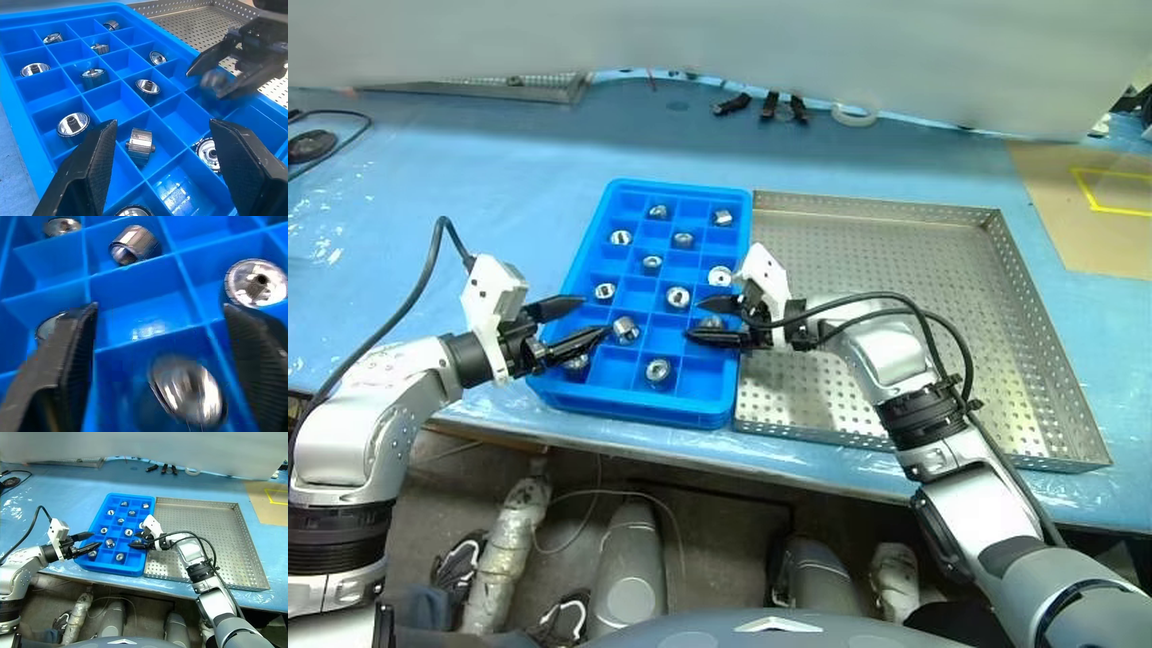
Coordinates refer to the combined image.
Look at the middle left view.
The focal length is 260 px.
Width of the blurred roller near (186, 391) greater than 50 mm?
No.
how long the blurred roller near (186, 391) in real life
Give it in millimeters.
Around 32 mm, longest side.
Could you estimate how far the blurred roller near (186, 391) is from the camera (millimeters)?
I'd say 99 mm.
